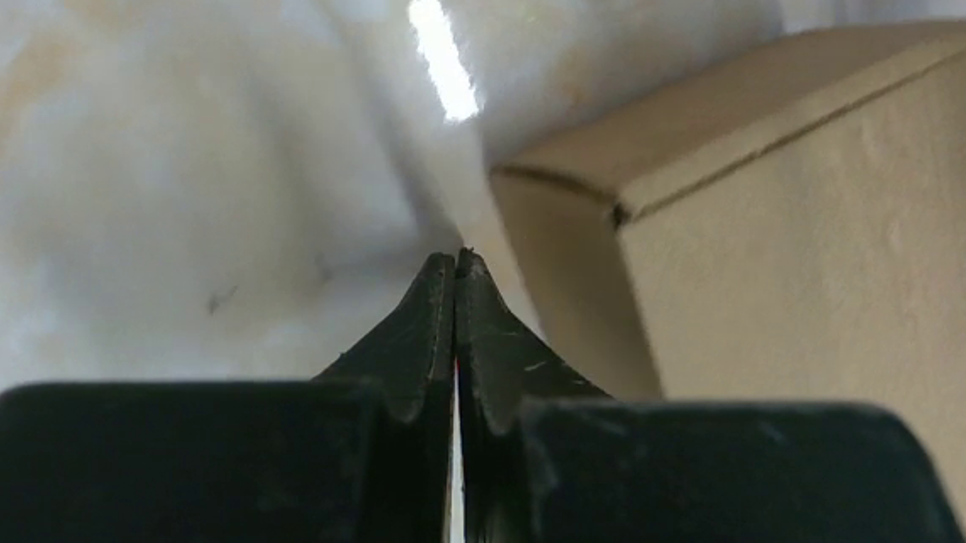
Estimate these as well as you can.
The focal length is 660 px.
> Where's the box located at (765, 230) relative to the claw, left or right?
right
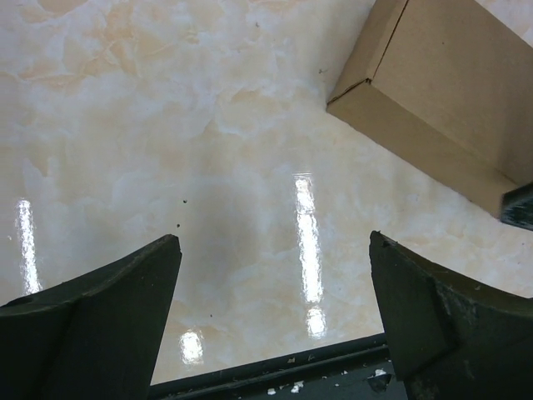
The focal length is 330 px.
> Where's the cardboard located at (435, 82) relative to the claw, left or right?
right
